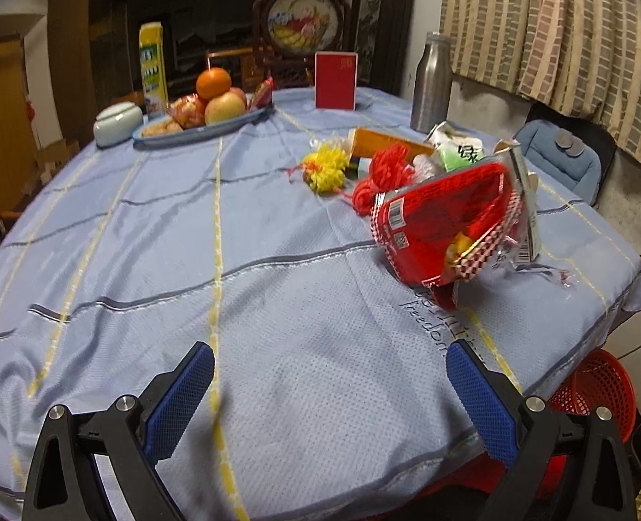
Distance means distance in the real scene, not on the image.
Q1. dist pixel [118, 362] to pixel [431, 454]?
A1. roughly 19.2 centimetres

Q2. Find the depth of pixel [431, 454].
A2. roughly 10.5 centimetres

Q3. Which one is closer up, pixel [184, 411] or pixel [118, 362]?
A3. pixel [184, 411]

Q4. quick q: pixel [375, 74] under 400 centimetres from the cam? Return a boolean.
A4. true

Q5. Can you tell if pixel [155, 88] is closer to the camera than pixel [263, 490]? Return a boolean.
A5. false

Q6. What's the depth to pixel [274, 502]?
A6. roughly 8.7 centimetres

